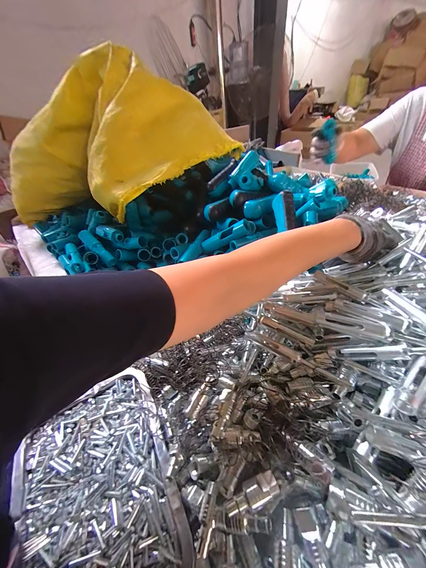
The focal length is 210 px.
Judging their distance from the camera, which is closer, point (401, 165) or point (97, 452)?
point (97, 452)

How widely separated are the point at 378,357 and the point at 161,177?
49.7cm

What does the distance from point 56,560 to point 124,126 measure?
0.693m

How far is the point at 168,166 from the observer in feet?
1.560

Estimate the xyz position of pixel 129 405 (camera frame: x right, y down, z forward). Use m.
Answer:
(-0.125, 0.183, 0.315)

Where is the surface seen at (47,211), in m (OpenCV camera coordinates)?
(-0.552, -0.241, 0.709)

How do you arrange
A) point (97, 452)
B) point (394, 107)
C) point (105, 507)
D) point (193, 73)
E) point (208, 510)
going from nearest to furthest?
1. point (208, 510)
2. point (105, 507)
3. point (97, 452)
4. point (394, 107)
5. point (193, 73)

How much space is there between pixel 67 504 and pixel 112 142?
62.8cm

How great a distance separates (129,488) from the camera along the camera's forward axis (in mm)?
246

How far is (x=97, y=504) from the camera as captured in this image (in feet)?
0.786

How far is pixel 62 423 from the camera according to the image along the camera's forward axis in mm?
310

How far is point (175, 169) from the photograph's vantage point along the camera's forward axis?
0.478 m

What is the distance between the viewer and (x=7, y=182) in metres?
1.875

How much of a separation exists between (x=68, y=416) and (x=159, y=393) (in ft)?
0.461

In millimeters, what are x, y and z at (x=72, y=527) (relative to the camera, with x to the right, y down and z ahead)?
(-153, 265, 225)

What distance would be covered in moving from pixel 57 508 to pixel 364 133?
1.209 m

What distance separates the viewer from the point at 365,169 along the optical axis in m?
2.033

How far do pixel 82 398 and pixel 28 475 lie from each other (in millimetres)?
97

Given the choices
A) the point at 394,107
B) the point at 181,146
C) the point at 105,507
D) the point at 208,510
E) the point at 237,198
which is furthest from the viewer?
the point at 394,107

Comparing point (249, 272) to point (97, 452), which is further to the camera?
point (97, 452)

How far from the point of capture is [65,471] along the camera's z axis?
0.879ft

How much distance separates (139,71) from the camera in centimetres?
49.2
